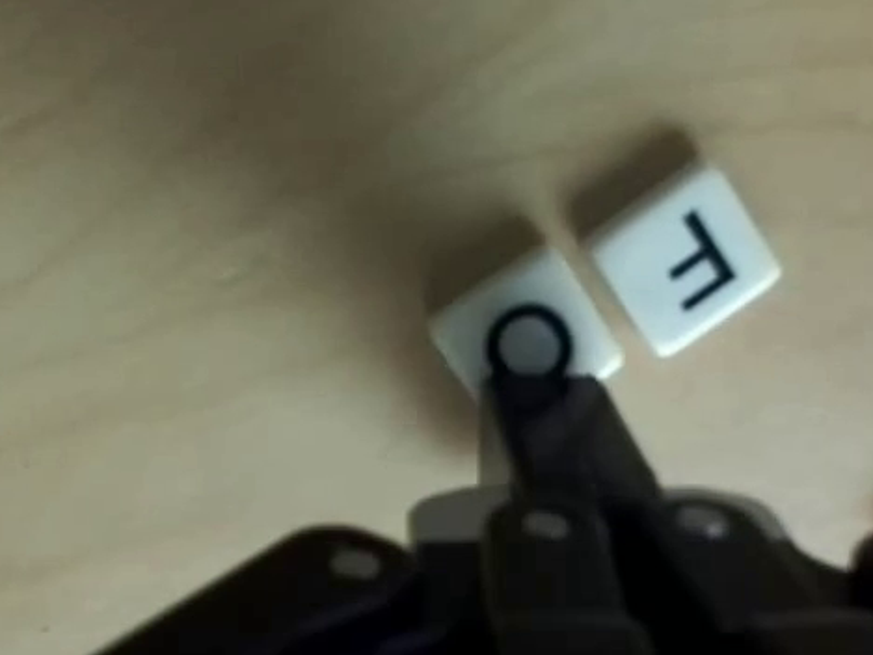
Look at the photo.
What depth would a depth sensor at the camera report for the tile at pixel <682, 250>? 17 centimetres
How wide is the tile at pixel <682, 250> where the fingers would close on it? 2 centimetres
